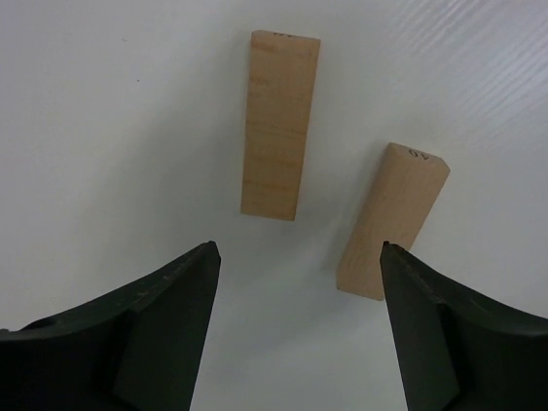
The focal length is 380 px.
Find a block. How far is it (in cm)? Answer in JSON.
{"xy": [284, 59], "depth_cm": 13.8}
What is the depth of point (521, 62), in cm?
14.7
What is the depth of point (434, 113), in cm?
15.8
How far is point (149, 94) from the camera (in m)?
0.157
